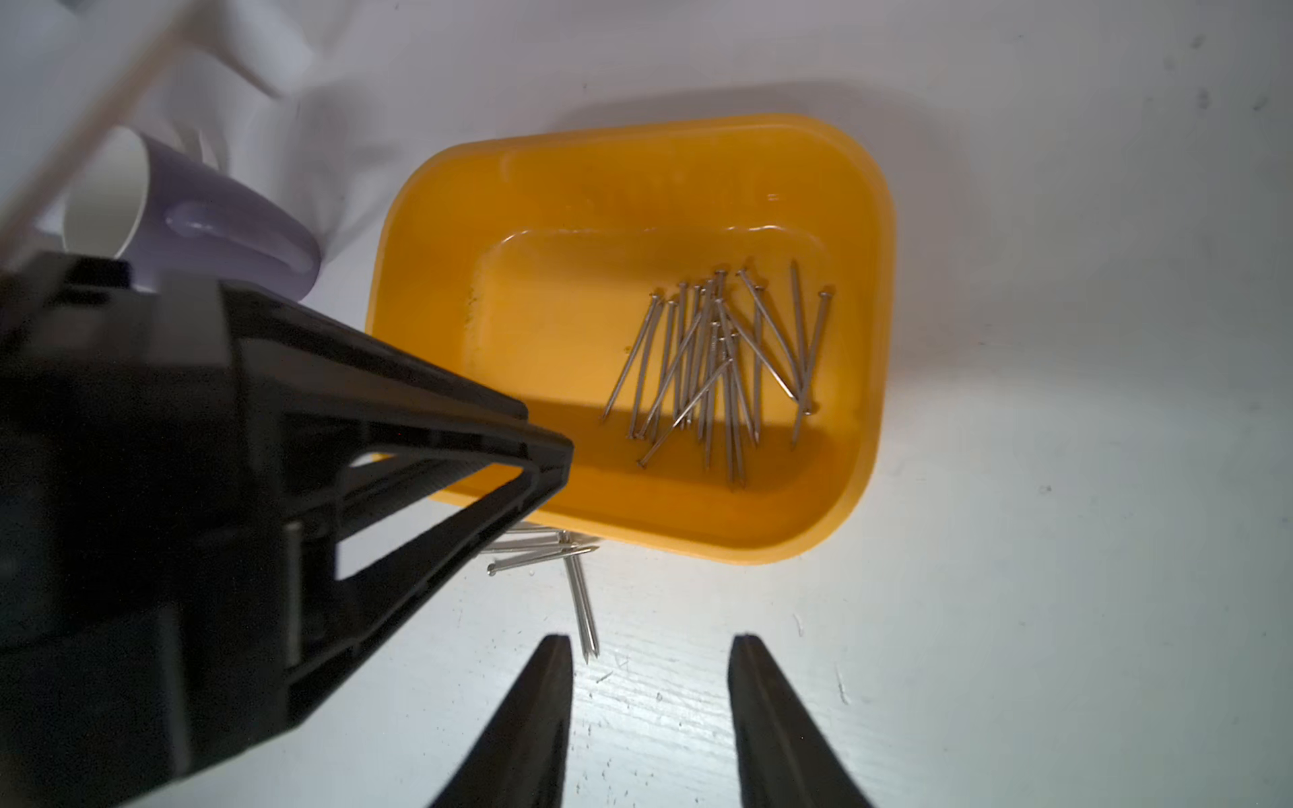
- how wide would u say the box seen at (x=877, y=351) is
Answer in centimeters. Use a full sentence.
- The physical width of the box seen at (x=877, y=351) comes out to 16.7 cm.
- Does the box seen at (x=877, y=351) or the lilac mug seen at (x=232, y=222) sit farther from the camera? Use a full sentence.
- Out of the box seen at (x=877, y=351) and the lilac mug seen at (x=232, y=222), the one further from the camera is the lilac mug.
